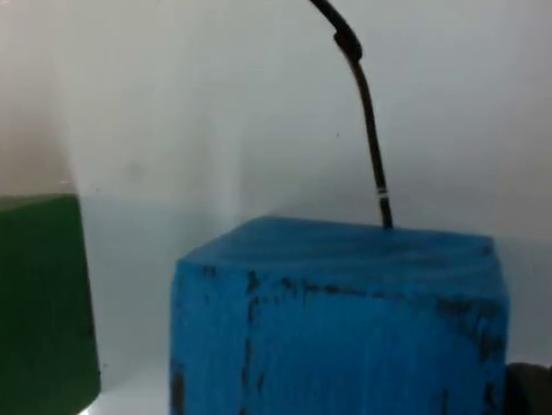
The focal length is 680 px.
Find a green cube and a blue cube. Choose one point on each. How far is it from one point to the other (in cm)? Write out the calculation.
Green cube: at (1, 323), depth ~ 13.1 cm
Blue cube: at (339, 356), depth ~ 9.9 cm
Gap across the image ~ 6.1 cm
Depth gap = 13.1 - 9.9 = 3.2 cm
Straight-line distance = sqrt(gap across the image**2 + depth gap**2) = sqrt(6.1**2 + 3.2**2) = 6.9 cm
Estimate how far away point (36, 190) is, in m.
0.163
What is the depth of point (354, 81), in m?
0.141
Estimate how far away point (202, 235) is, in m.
0.154
